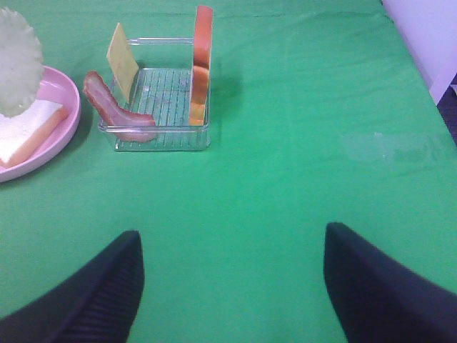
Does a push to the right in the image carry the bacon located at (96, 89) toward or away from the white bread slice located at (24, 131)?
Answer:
away from
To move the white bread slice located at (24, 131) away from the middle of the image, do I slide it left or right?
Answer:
left
